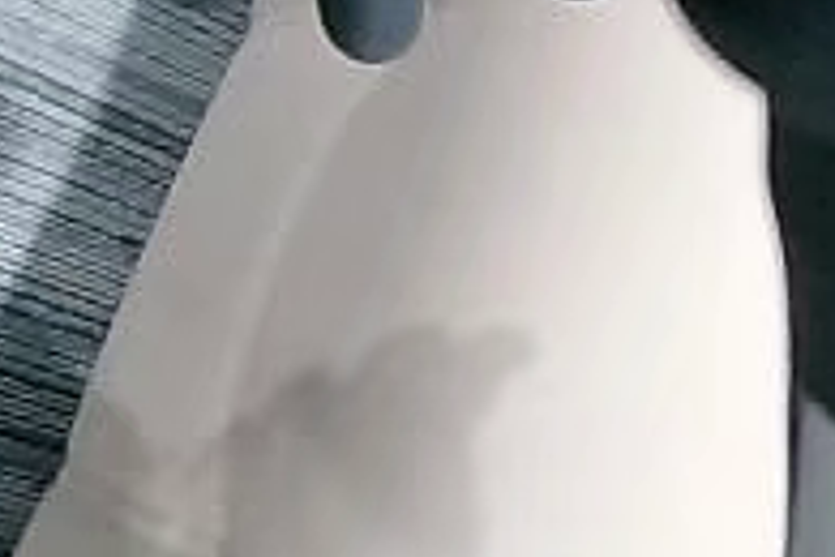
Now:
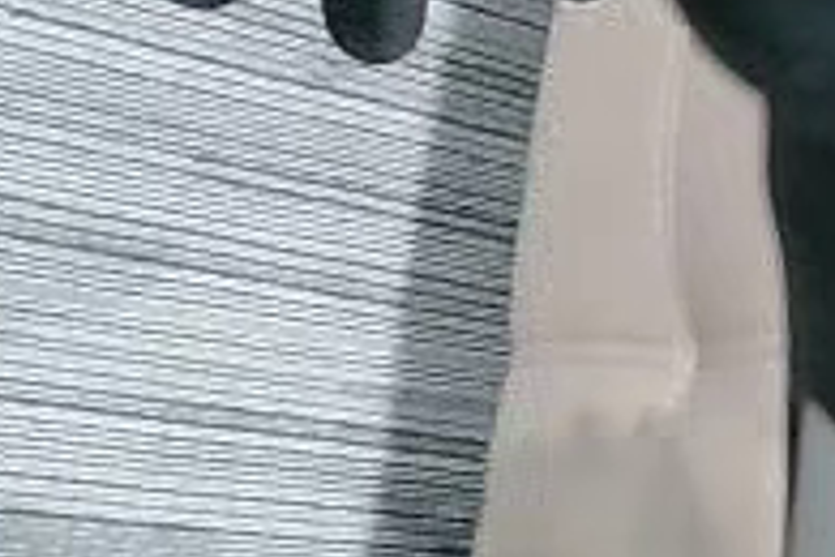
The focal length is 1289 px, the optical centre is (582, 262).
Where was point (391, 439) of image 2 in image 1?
[99, 95]
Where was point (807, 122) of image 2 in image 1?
on the gripper
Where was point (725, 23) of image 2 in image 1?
on the gripper
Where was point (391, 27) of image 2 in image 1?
on the gripper
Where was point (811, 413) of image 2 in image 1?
on the gripper
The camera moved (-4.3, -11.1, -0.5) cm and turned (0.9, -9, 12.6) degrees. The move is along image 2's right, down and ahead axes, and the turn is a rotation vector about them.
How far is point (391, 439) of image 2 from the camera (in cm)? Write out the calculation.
Match in image 1: (99, 95)
Lens distortion: small
Corrected for the turn = (99, 95) rotated by (-0.9, 9, -12.6) degrees = (297, 205)
Parallax in y = 205 - 439 = -234 px
Pixels from centre = 205 - 262 = -57 px
Depth = (focal length · move down - pixels from centre · move ahead) / parallax = (1289 · (-11.1) - (-57) · (-0.5)) / (-234) = (-14307.9 - 28.5) / (-234) = -14336.4 / (-234) = 61.3 cm
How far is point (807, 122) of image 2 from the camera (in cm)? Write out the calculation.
Match in image 1: it moves with the camera, so can't triangulate
Estimated depth ≈ 6.3 cm
